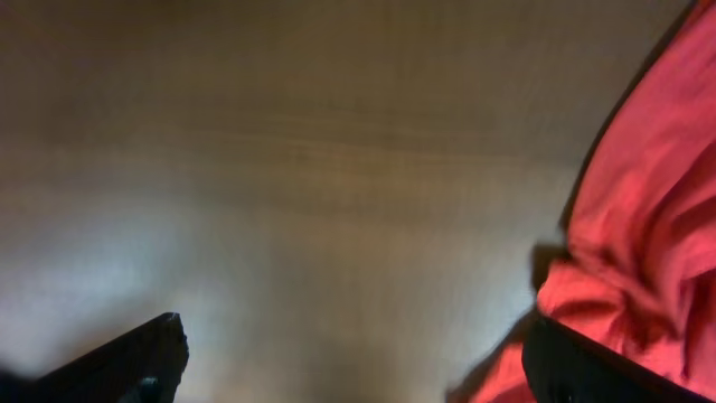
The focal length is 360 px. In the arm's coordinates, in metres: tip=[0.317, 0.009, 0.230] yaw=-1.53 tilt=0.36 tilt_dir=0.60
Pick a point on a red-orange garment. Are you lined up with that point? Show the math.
Red-orange garment: pixel (630, 294)
Going straight down, the gripper lands at: (408, 206)
Gap right in the image ≈ 0.173 m
Gap up in the image ≈ -0.060 m
Image right, in the arm's axes = (cos(yaw), sin(yaw)) = (cos(-1.53), sin(-1.53)) = (0.041, -0.999)
Image up, in the arm's axes = (-sin(yaw), cos(yaw)) = (0.999, 0.041)
Move = gap right · image right + gap up · image up = 0.173 · (0.041, -0.999) + (-0.060) · (0.999, 0.041) = (-0.053, -0.175) m
Goal = tip + move = (0.317, 0.009) + (-0.053, -0.175) = (0.264, -0.166) m
Distance to move = √((-0.053)² + (-0.175)²) = 0.183 m
Lined up (within 0.02 m)? 0.183 ≥ 0.02, so no
